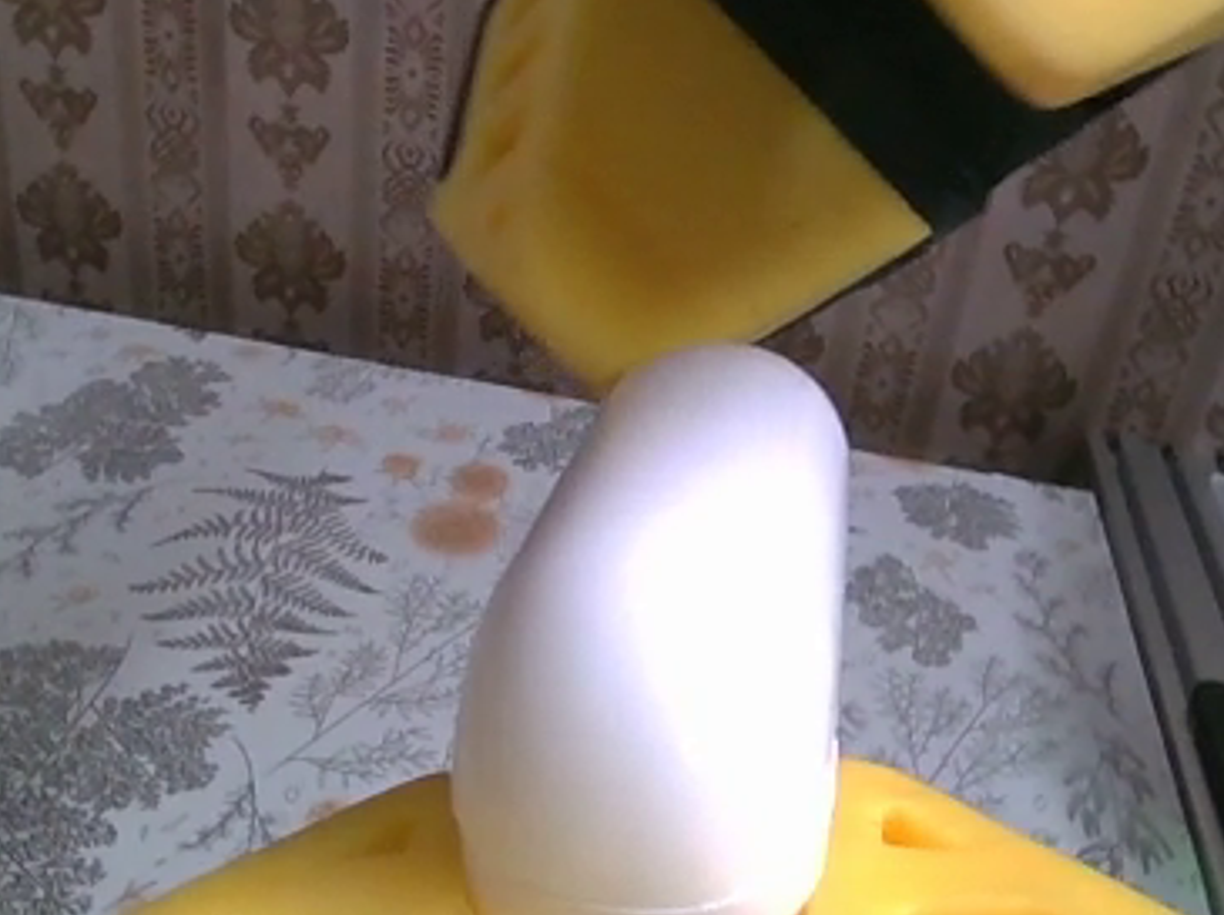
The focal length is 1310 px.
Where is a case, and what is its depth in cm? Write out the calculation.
Location: (648, 631)
Opposite edges: (454, 750), (836, 763)
Size in the image = sqrt((836 - 454)^2 + (763 - 750)^2) = 382 px
True size: about 2.1 cm
Distance = focal length * true size / size in the image = 1310 * 2.1 / 382 = 7.2 cm
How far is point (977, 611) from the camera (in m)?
0.58
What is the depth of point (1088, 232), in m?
0.68
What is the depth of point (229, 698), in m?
0.49
